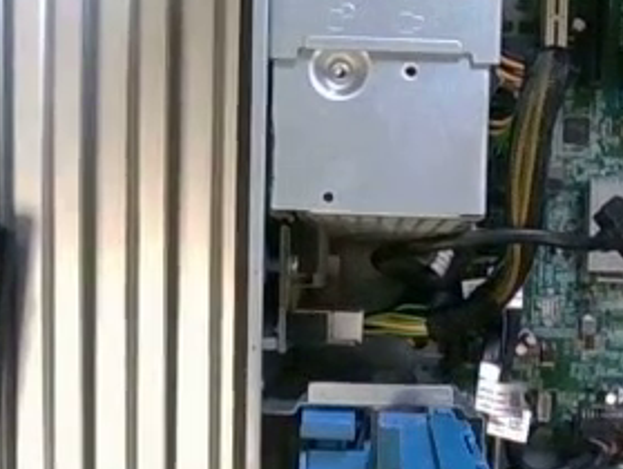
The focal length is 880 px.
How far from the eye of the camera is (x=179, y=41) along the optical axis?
43.7 centimetres

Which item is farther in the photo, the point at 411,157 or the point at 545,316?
the point at 545,316

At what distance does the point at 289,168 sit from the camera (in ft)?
0.857

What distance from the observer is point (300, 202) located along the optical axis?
261 millimetres

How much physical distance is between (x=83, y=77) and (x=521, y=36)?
20.5 cm

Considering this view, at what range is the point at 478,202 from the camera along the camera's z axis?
0.844ft

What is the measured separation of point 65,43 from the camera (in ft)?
1.448

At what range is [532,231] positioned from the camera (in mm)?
315

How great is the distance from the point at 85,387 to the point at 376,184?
234 millimetres

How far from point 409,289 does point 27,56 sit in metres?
0.212

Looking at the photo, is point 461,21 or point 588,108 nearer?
point 461,21

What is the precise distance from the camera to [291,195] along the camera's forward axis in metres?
0.261

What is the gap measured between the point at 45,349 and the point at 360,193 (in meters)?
0.239

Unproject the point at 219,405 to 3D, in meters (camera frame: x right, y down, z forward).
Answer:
(-0.044, 0.083, 0.424)

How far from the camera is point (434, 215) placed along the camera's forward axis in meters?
0.259

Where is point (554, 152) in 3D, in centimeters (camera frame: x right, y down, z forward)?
(11.2, -3.7, 40.5)

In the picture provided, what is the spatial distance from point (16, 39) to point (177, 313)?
14.9 centimetres

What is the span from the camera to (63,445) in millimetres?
434

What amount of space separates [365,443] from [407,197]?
77 millimetres

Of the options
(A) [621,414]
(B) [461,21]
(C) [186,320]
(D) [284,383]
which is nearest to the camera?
(B) [461,21]

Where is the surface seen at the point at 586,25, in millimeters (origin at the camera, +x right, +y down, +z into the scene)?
(123, -92, 399)

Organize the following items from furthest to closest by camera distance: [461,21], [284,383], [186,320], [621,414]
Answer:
[186,320] → [621,414] → [284,383] → [461,21]

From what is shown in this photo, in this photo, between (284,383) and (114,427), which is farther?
(114,427)
